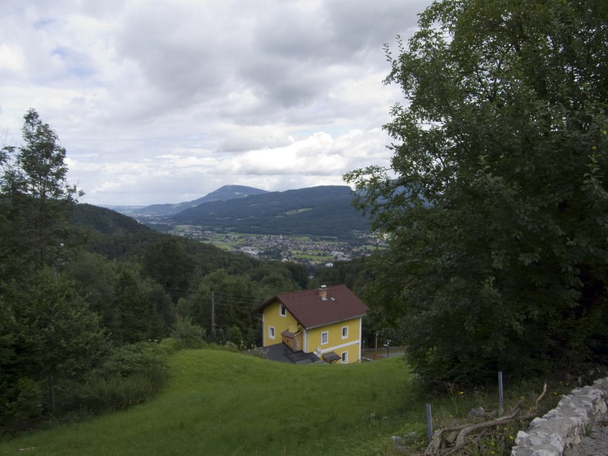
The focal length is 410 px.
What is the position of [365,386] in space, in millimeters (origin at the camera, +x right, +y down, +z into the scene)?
(1890, 4884, 12547)

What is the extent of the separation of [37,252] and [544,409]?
18100 millimetres

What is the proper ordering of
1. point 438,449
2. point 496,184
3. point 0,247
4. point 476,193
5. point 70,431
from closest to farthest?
point 438,449, point 496,184, point 476,193, point 70,431, point 0,247

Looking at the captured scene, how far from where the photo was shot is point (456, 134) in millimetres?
7023

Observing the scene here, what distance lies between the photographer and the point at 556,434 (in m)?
4.23

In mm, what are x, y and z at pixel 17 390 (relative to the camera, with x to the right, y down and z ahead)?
(-8146, 4634, 11602)

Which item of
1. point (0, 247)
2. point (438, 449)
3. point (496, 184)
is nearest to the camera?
point (438, 449)

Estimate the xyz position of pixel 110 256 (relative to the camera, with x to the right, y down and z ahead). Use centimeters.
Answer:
(-3775, 551, 7969)

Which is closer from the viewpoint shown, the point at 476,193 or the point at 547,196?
the point at 547,196

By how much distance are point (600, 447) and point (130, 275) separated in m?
41.7

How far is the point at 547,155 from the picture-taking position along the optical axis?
590 centimetres

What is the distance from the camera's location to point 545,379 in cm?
690

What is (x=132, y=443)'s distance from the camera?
10.0 m

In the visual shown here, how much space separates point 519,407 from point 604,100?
18.2 feet

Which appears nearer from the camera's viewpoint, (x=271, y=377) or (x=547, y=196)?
(x=547, y=196)

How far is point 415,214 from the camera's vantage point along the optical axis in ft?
28.2

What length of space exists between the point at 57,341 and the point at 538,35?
14.5m

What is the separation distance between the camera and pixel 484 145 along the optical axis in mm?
6570

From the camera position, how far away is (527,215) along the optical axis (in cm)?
574

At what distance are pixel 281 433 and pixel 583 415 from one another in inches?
246

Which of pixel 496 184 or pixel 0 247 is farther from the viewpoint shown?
pixel 0 247

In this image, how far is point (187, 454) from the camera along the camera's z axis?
29.5ft

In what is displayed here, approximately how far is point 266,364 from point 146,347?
5.54m
